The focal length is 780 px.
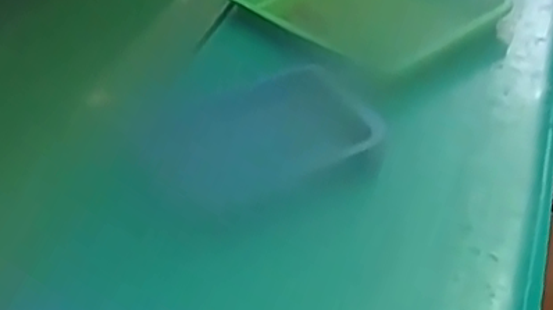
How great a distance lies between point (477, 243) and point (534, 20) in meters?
0.29

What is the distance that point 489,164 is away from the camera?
20.17 inches

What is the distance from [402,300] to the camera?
0.43 metres

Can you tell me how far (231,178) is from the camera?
52.3cm

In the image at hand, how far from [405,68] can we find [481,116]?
72mm

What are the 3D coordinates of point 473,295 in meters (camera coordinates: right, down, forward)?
(0.110, 0.079, 0.427)

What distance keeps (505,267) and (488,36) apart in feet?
0.88

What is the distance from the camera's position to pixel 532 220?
0.47 m

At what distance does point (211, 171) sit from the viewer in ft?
1.75

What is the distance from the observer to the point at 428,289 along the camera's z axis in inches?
17.12

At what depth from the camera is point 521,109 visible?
56.9 cm

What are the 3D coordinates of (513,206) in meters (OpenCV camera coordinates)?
(0.149, 0.032, 0.479)

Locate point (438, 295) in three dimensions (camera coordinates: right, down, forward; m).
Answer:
(0.091, 0.079, 0.431)

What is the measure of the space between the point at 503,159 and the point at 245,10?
0.28m

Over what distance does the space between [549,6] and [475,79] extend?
153 millimetres

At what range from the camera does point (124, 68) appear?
68.3cm

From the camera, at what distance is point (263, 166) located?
52.5 centimetres
